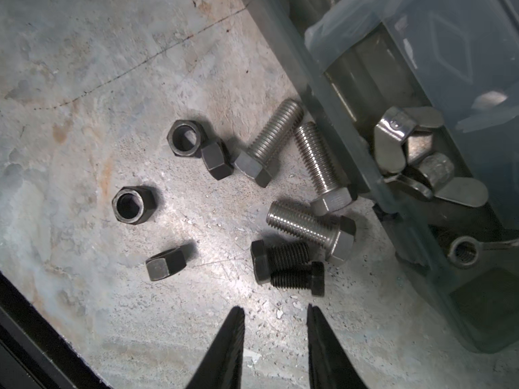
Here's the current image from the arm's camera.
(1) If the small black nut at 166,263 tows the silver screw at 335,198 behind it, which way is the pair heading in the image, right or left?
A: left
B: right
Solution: A
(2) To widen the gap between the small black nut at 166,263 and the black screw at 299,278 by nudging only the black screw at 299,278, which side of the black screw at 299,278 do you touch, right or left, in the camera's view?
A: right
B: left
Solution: B
